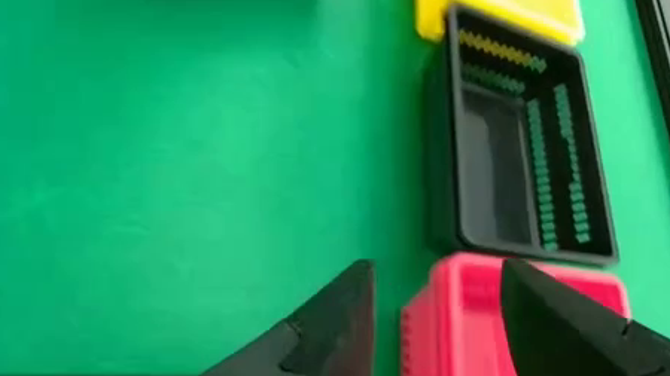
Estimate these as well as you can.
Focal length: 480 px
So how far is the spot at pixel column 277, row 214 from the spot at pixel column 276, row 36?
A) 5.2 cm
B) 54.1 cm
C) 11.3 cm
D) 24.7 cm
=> C
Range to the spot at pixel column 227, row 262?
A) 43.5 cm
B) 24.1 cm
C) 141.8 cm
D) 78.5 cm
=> B
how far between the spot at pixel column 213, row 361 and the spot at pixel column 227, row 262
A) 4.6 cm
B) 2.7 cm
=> A
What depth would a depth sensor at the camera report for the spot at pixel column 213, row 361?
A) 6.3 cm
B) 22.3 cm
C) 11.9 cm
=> B
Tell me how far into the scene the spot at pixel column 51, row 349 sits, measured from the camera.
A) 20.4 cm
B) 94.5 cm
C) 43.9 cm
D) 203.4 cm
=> A
